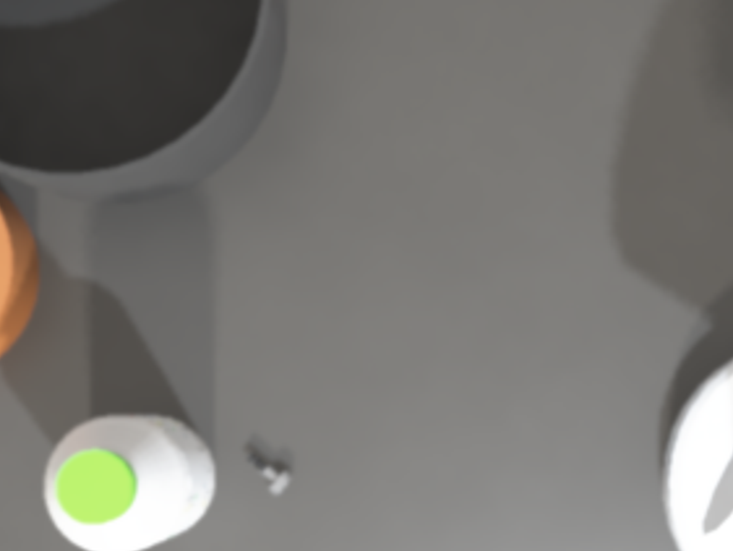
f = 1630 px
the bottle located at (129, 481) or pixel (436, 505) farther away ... pixel (436, 505)
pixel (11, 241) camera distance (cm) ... 75.9
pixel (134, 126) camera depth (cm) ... 80.2
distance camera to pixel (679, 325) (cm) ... 78.4
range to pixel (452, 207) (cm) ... 79.5
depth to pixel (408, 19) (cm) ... 80.4
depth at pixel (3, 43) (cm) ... 80.9
